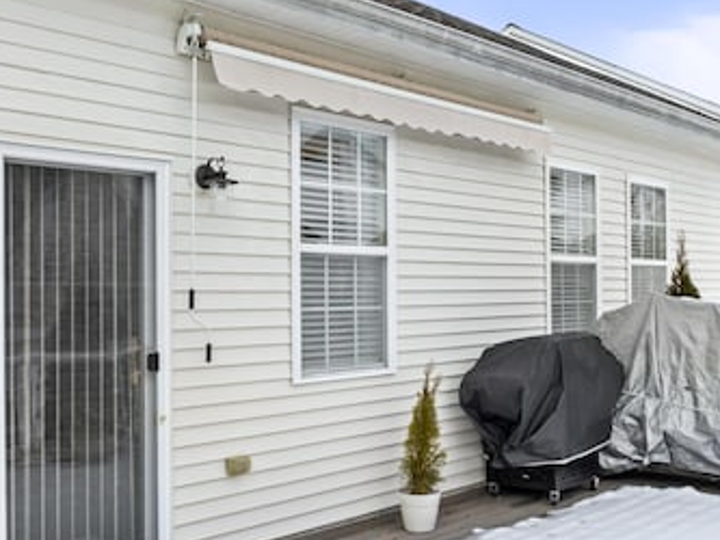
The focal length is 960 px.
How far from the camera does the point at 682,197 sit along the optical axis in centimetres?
965

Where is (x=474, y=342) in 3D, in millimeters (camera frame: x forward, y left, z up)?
(6815, -820, -517)

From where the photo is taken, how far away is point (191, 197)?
194 inches

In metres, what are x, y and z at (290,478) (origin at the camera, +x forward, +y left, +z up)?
(5.41, 0.38, -1.17)

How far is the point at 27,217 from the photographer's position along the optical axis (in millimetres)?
4314

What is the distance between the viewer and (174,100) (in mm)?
4875

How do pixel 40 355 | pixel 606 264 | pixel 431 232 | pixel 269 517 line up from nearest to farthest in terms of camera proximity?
1. pixel 40 355
2. pixel 269 517
3. pixel 431 232
4. pixel 606 264

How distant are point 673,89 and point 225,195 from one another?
40.8 ft

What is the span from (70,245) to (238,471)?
1492 mm

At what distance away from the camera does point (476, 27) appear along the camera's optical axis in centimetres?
980

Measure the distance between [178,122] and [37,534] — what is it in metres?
2.05

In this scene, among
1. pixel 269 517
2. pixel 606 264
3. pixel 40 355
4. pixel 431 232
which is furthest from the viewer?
pixel 606 264

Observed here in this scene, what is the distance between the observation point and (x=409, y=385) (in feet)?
20.4

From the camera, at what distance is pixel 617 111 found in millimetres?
7871

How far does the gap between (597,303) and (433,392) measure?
2871 mm

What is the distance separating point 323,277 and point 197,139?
3.87 feet

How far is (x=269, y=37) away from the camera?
17.5ft

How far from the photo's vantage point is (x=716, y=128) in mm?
9319

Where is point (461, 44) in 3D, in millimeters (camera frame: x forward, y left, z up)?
(6042, -642, 1420)

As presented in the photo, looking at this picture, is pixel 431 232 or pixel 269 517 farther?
pixel 431 232

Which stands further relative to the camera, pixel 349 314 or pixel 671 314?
pixel 671 314

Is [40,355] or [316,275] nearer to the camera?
[40,355]

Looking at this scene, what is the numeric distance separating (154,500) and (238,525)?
0.57 m
